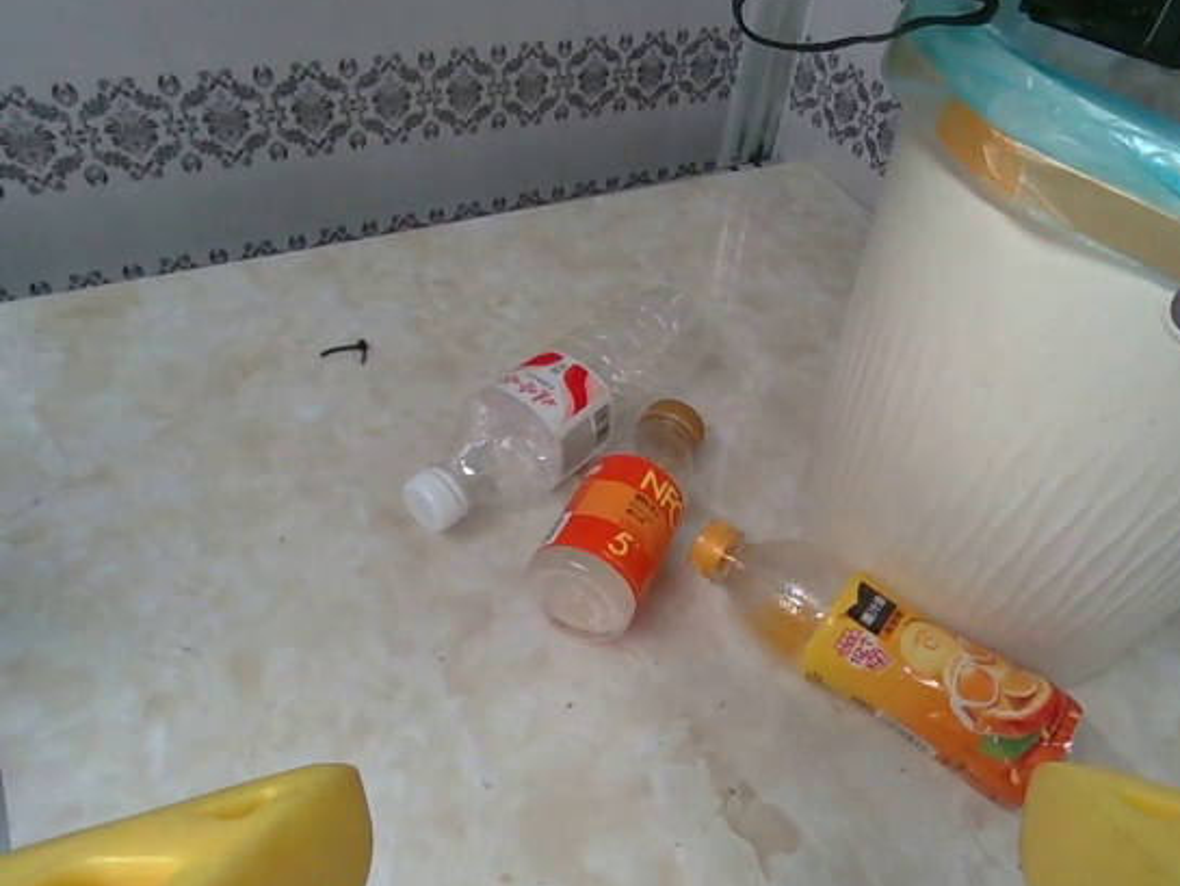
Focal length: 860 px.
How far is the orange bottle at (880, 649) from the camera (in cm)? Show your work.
Real size ≈ 5.4 cm
Edges: (849, 698), (909, 605)
Apparent size = √((909 − 849)² + (698 − 605)²) = 111 px
Depth = focal length × real size ÷ apparent size = 860 × 5.4 ÷ 111 = 41.8 cm
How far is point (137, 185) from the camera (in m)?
0.598
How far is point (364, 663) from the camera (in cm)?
41.7
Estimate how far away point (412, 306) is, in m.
0.603
